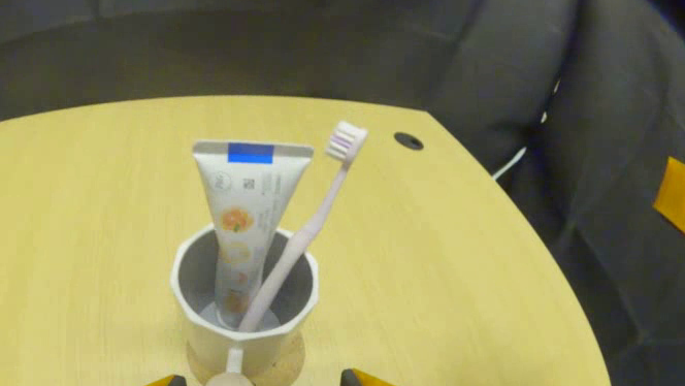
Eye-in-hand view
Can you estimate how far the surface at 314,363 is from the black cloth wall located at 223,32, in mm? Roughly is fine. Number only.
Answer: 534
What's the depth to the round cork coaster located at 285,373, in mm? Roughly is fine. Number only.
Answer: 214
What's the depth of the black cloth wall located at 223,32 in this frame, in mm? Roughly is fine. Number only.
Answer: 457
